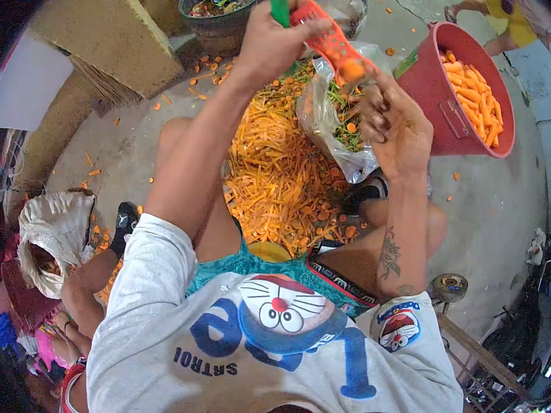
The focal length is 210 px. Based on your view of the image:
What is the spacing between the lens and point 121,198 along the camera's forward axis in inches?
30.83

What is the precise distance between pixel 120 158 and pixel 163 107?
310mm

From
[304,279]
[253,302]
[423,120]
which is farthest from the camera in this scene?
[304,279]

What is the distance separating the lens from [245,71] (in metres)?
0.19

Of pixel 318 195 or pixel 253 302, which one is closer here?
pixel 253 302

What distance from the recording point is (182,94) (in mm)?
756

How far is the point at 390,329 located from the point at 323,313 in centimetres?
11.0

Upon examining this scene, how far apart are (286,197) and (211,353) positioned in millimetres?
682

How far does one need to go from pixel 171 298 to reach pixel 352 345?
21.9cm

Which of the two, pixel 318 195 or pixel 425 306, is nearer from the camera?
pixel 425 306

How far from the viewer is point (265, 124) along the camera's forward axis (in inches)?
28.18

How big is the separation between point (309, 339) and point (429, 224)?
11.81 inches

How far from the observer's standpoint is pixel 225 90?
204 millimetres

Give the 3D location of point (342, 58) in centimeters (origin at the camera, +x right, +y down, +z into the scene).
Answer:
(7.8, -18.3, 20.4)

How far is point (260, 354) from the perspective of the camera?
0.20 m

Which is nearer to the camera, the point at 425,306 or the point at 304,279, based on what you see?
the point at 425,306

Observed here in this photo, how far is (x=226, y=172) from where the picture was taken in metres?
0.81

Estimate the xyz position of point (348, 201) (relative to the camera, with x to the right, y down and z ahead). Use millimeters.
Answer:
(302, -20, 840)

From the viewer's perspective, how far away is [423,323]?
221mm

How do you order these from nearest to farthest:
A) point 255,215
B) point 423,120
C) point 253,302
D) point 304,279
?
1. point 423,120
2. point 253,302
3. point 304,279
4. point 255,215

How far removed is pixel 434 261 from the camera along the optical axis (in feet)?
3.05

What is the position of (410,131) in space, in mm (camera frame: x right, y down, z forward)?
(151, -86, 193)

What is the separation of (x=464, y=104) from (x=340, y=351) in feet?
2.25
